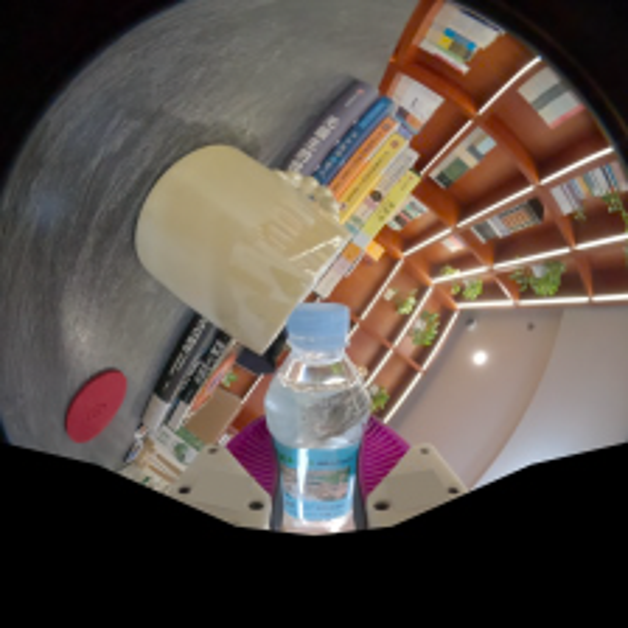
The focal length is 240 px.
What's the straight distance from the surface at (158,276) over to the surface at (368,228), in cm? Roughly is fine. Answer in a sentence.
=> Going straight from the surface at (158,276) to the surface at (368,228) covers 24 centimetres.
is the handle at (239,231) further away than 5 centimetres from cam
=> yes
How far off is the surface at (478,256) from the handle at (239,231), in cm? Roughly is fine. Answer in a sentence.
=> The surface at (478,256) lies at a distance from the handle at (239,231) of about 187 centimetres.
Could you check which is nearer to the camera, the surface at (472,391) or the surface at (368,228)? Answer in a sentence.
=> Between the surface at (368,228) and the surface at (472,391), the nearer to the camera turns out to be the surface at (368,228).
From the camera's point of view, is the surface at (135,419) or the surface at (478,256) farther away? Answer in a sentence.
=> Of the surface at (478,256) and the surface at (135,419), the more remote from the camera is the surface at (478,256).
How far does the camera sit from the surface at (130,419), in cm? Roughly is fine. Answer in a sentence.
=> The surface at (130,419) appears at a camera distance of 21 centimetres.
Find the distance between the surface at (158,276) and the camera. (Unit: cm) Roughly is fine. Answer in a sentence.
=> Seen from the camera, the surface at (158,276) lies at a depth of 10 centimetres.
